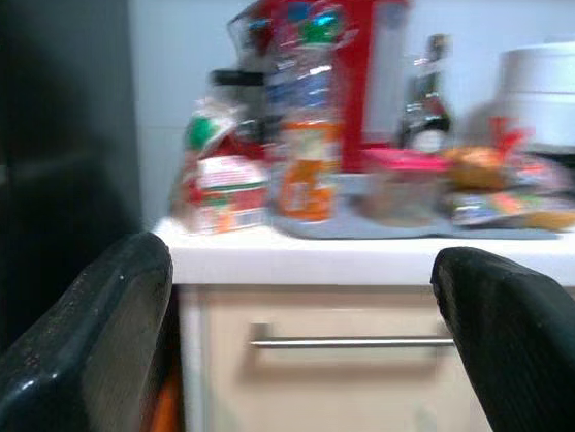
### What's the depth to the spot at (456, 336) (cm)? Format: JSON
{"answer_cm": 9.1}

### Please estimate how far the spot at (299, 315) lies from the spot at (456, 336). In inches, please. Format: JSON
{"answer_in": 13.0}

